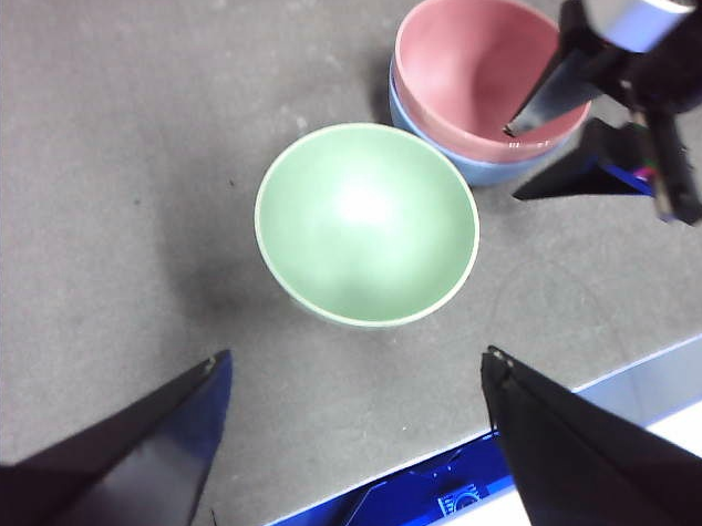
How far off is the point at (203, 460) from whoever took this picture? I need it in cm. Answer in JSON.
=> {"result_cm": 11.2}
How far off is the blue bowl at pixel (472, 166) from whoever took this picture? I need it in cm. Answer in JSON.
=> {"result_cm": 36.1}
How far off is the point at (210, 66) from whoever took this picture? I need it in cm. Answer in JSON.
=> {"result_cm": 45.5}
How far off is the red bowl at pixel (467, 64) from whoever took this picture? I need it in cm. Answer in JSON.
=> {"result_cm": 43.4}
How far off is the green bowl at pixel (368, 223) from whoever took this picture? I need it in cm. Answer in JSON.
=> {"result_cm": 39.7}
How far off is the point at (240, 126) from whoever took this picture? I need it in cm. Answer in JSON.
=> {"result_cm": 43.5}
